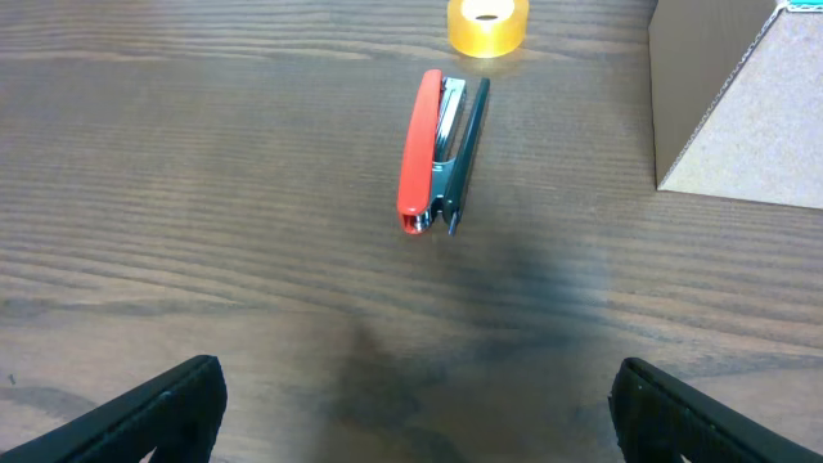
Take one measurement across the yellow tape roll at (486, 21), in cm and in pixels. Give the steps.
Real size ~ 5.0 cm
Edge pixels: (448, 28), (525, 28)
Size in the image = 525 - 448 = 77 px
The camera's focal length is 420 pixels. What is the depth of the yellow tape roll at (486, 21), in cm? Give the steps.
Distance = focal length * real size / size in the image = 420 * 5.0 / 77 = 27.3 cm
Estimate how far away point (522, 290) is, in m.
0.192
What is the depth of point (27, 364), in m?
0.199
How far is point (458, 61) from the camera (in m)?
0.275
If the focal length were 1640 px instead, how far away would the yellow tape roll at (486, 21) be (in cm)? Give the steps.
Distance = focal length * real size / size in the image = 1640 * 5.0 / 77 = 106.5 cm
